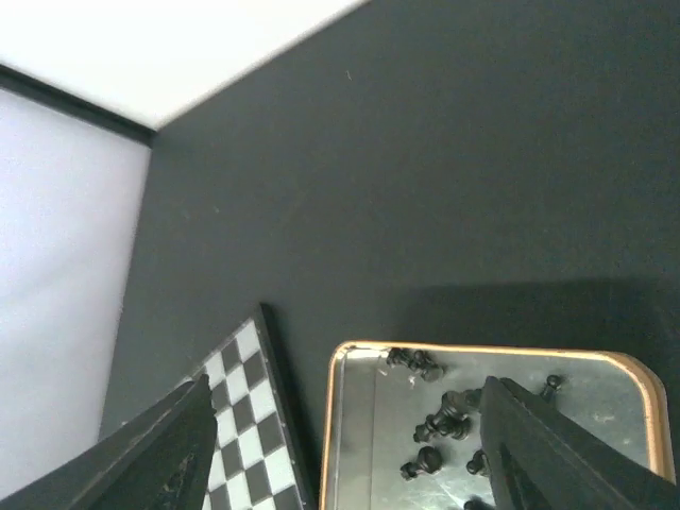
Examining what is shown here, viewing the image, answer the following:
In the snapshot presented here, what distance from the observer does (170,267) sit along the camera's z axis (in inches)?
24.49

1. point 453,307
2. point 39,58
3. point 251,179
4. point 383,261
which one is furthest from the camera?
point 39,58

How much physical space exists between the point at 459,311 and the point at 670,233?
0.13m

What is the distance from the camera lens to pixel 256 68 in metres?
0.58

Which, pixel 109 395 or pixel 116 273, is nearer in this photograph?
pixel 109 395

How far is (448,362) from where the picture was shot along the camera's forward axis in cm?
28.9

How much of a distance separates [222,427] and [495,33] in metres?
0.44

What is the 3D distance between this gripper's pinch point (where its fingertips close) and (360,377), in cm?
22.8

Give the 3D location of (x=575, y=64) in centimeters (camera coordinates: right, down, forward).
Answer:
(16.1, -12.9, 27.7)

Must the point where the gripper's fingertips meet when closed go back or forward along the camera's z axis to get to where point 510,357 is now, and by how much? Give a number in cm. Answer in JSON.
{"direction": "forward", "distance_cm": 16.7}

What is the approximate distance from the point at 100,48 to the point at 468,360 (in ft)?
2.12

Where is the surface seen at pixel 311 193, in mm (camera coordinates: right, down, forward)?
(-25, -65, 433)

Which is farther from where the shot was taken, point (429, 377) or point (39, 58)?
point (39, 58)

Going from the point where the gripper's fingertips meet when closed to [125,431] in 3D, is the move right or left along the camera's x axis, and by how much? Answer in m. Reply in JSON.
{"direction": "left", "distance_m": 0.037}

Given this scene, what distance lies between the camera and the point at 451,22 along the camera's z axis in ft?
1.17

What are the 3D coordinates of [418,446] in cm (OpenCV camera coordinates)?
(5.8, 13.4, 29.2)

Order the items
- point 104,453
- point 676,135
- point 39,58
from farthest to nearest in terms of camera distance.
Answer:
point 39,58
point 676,135
point 104,453

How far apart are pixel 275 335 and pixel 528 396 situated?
35.4 centimetres

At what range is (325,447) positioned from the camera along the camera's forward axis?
11.12 inches

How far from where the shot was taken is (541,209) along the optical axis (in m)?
0.27

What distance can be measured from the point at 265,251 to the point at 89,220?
1.546 feet

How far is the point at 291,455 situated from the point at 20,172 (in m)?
0.66

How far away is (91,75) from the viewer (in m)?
0.66

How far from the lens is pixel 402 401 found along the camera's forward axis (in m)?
0.31

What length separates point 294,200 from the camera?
44.9cm

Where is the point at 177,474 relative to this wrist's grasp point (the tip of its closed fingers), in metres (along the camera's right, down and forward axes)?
(-0.033, 0.008, -0.018)

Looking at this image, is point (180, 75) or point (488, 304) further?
point (180, 75)
